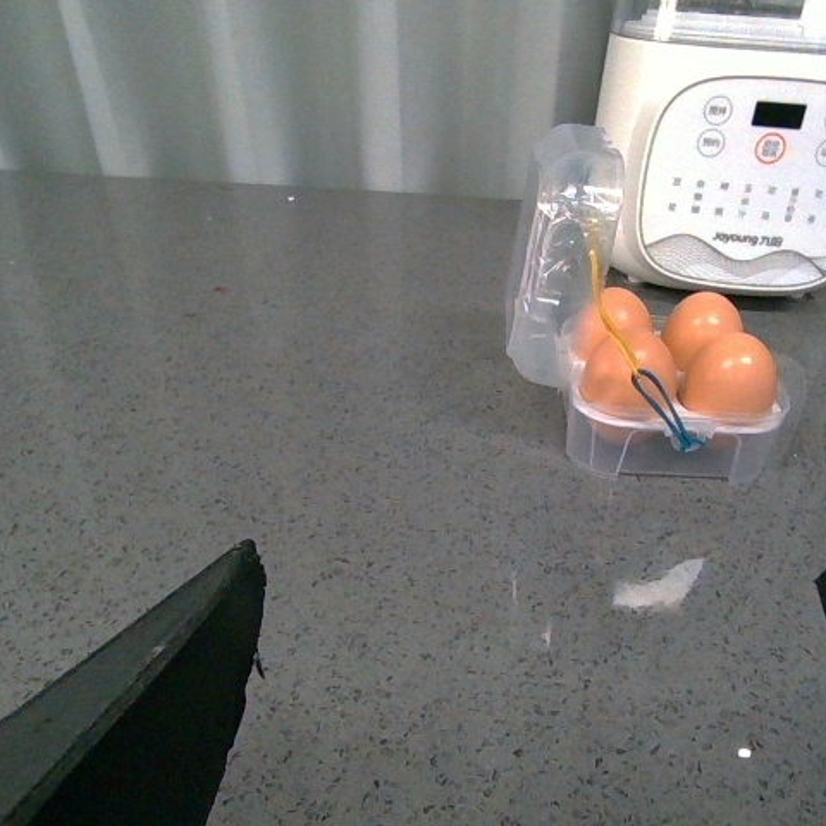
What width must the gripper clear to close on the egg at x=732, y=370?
3.9 cm

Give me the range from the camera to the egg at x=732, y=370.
30.1 cm

